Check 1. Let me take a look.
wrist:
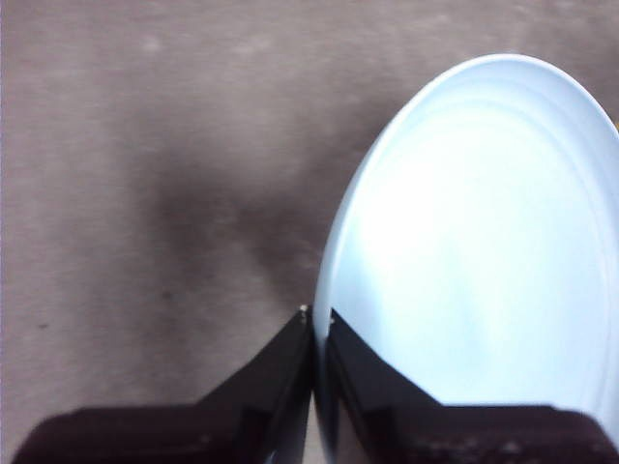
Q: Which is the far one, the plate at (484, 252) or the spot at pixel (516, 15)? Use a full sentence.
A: For the plate at (484, 252) versus the spot at pixel (516, 15), the deeper object is the spot at pixel (516, 15).
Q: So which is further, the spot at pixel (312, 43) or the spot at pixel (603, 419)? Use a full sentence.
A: Comparing the spot at pixel (312, 43) with the spot at pixel (603, 419), the object at greater depth is the spot at pixel (312, 43).
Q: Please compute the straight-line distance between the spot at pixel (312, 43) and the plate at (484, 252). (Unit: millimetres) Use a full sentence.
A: Measured point to point, the spot at pixel (312, 43) and the plate at (484, 252) are 274 mm apart.
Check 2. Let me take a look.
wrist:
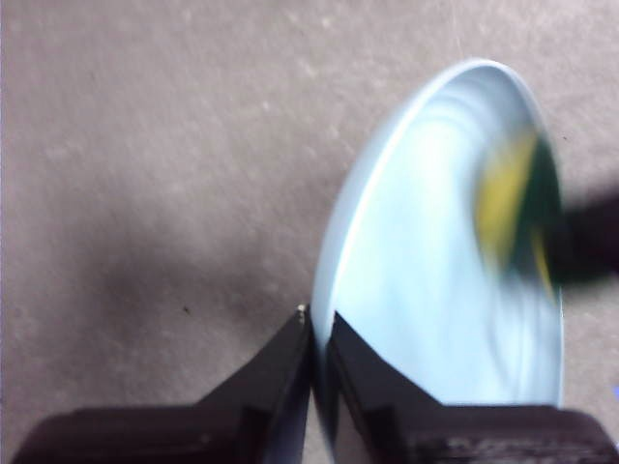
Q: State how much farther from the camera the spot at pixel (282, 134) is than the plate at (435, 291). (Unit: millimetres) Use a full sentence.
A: Relative to the camera, the spot at pixel (282, 134) is deeper than the plate at (435, 291) by 262 mm.
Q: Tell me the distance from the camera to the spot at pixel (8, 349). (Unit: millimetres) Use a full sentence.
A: The camera is separated from the spot at pixel (8, 349) by 278 mm.
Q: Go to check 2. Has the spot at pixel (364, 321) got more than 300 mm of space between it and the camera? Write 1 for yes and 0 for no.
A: 0
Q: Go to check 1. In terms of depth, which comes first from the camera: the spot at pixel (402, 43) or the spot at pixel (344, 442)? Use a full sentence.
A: Depth-wise, of the spot at pixel (402, 43) and the spot at pixel (344, 442), the nearer is the spot at pixel (344, 442).
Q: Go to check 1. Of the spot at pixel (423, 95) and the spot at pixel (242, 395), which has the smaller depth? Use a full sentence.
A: Between the spot at pixel (423, 95) and the spot at pixel (242, 395), the one that comes first in depth is the spot at pixel (242, 395).
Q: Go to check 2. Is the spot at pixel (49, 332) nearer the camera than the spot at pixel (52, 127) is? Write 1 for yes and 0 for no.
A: 1
